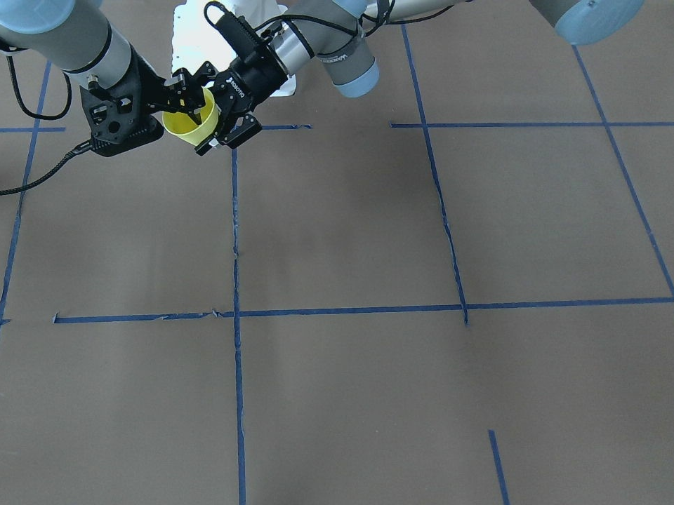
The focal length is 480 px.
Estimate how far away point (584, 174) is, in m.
0.99
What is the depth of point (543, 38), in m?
1.14
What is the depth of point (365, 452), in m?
0.75
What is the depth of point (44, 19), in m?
0.44
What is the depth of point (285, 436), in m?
0.76
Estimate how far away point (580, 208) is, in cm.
96.3
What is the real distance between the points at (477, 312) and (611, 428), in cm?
26.9
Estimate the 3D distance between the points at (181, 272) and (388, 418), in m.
0.42
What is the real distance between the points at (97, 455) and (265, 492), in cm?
26.0
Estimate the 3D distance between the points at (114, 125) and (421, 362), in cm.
60.1
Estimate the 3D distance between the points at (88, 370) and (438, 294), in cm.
61.3
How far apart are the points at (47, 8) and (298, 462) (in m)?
0.67
